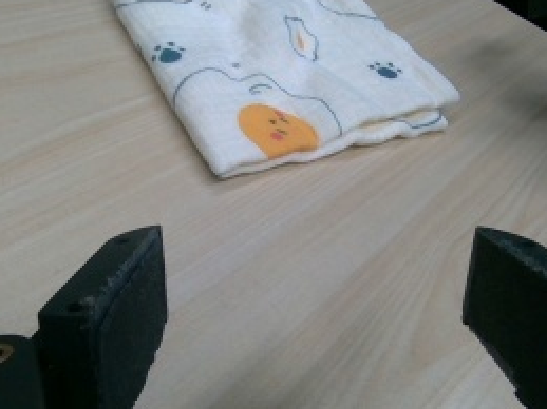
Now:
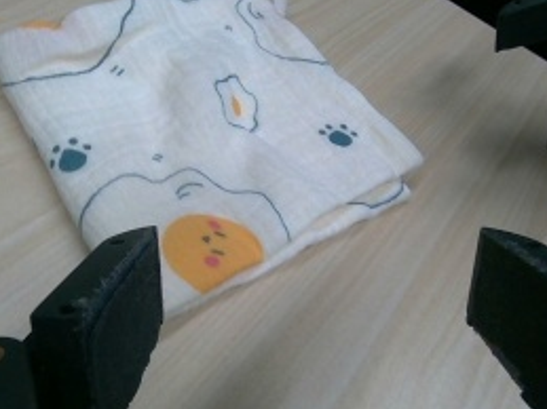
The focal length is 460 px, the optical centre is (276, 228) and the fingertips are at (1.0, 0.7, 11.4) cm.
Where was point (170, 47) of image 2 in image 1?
out of view
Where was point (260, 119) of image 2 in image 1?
[320, 53]
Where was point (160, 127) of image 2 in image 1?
[238, 46]
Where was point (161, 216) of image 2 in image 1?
[238, 100]
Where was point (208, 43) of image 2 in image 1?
out of view
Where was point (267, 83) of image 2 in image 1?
[326, 29]
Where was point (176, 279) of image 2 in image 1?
[248, 141]
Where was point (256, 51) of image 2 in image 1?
[318, 8]
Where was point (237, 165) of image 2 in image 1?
[299, 79]
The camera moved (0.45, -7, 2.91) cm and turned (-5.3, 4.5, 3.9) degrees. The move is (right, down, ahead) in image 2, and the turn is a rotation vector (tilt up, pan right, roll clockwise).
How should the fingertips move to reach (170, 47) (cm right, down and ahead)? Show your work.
Match in image 1: out of view, so can't triangulate
Depth by eye ≈ 21.8 cm
Right of the camera = (x − centre x) × depth / focal length = (170 − 276) × 21.8 / 460 = -5.0 cm
Down from the camera = (y − centre y) × depth / focal length = (47 − 228) × 21.8 / 460 = -8.6 cm
Offset = (right, down, depth) − fingertips = (-5.0, -8.6, 21.8) − (1.0, 0.7, 11.4) = (-6.0, -9.3, 10.4) cm
Between the fingers? no
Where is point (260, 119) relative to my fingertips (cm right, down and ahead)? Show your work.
Match in image 1: (320, 53)
Lens distortion: small
Without the rotation = (320, 53) rotated by (5.3, -4.5, -3.9) degrees = (271, 2)
Disparity in y = 2 − 119 = -117 px
Pixels from centre = 2 − 228 = -226 px
Depth = (focal length × move down − pixels from centre × move ahead) / disparity = (460 × (-7) − (-226) × 2.91) / (-117) = (-3220 − (-657.66)) / (-117) = -2562.34 / (-117) = 21.9 cm
Right of the camera = (x − centre x) × depth / focal length = (260 − 276) × 21.9 / 460 = -0.8 cm
Down from the camera = (y − centre y) × depth / focal length = (119 − 228) × 21.9 / 460 = -5.2 cm
Offset = (right, down, depth) − fingertips = (-0.8, -5.2, 21.9) − (1.0, 0.7, 11.4) = (-1.8, -5.9, 10.5) cm
Between the fingers? no
